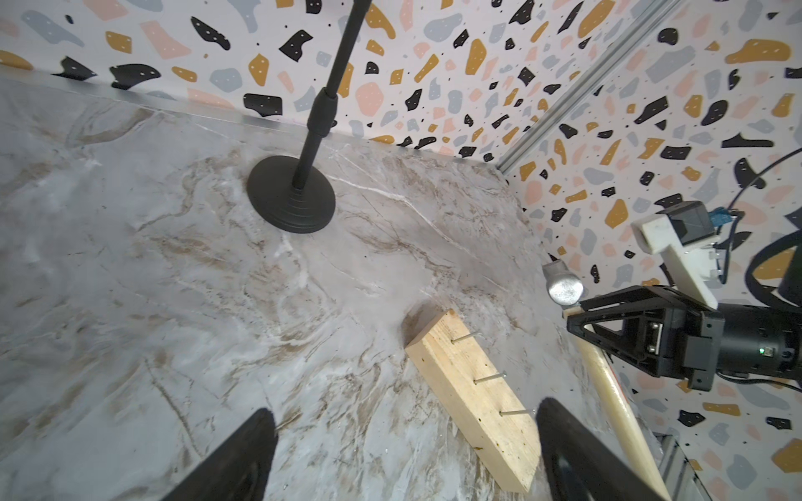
Prompt: Ignoring left-right and up-down, how far ahead of the fingers along the gripper's pointing direction is the wooden block @ <502, 437>, in inches?
Response: ~5.7 inches

Prompt: In the wrist cam, what up/down offset separates the end effector's pointing axis from the wooden block @ <502, 437>, in inches?
Response: down by 9.3 inches

Prompt: How much lateral travel brings the tool tip in line with the wooden block @ <502, 437>, in inches?
Response: right by 4.9 inches

